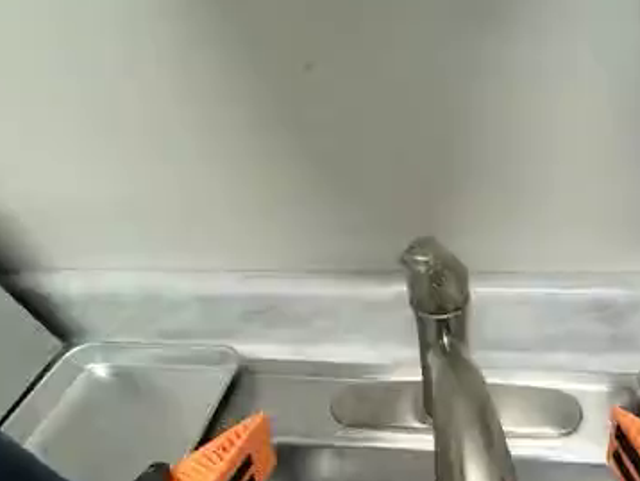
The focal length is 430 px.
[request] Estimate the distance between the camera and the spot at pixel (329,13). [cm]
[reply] 33.9
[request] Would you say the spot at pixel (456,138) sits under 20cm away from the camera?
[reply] no
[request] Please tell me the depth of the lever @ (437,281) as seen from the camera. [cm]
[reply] 29.9
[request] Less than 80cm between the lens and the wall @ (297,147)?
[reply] yes
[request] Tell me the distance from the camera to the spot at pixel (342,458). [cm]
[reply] 42.5
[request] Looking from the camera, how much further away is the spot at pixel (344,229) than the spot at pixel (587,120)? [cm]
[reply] 13.9
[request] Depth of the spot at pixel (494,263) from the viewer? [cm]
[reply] 41.3
